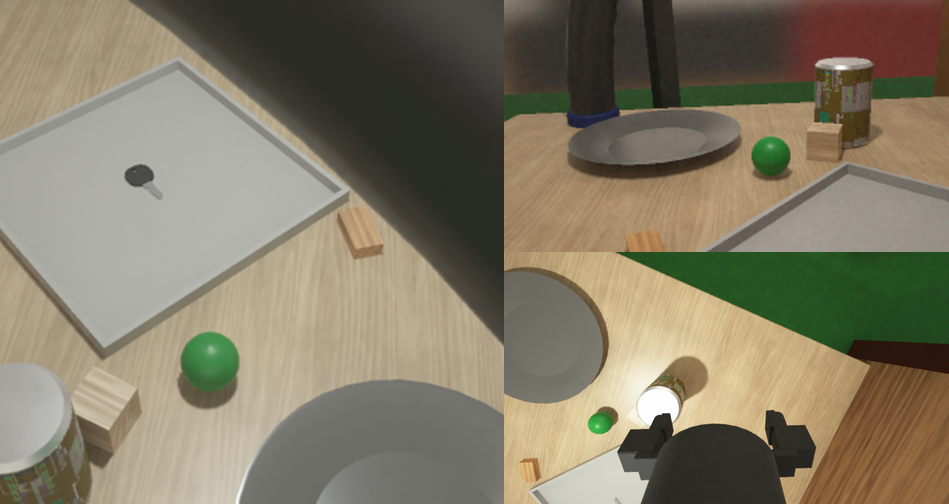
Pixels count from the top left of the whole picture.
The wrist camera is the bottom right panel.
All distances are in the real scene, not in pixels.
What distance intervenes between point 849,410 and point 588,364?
57.8cm

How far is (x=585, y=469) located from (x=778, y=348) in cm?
50.5

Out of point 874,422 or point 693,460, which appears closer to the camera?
point 693,460

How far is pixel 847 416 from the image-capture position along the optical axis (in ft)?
1.65

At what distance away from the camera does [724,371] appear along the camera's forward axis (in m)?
0.46

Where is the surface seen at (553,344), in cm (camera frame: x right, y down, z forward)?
(-33.6, -6.5, 41.5)

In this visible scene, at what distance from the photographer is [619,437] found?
0.47 metres

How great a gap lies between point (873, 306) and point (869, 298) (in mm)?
57

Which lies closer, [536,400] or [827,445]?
[536,400]

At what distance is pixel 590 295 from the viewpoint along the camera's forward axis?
40.7 cm

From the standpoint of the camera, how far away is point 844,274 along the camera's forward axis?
126.5 centimetres

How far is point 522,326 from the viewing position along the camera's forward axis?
1.322 ft

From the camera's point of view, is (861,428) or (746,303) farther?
(746,303)

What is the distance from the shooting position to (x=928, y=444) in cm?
33.0

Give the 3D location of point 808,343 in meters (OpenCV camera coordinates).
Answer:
(0.179, -0.074, 0.469)

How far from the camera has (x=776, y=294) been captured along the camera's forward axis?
1250 mm

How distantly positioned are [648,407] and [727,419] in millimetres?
194
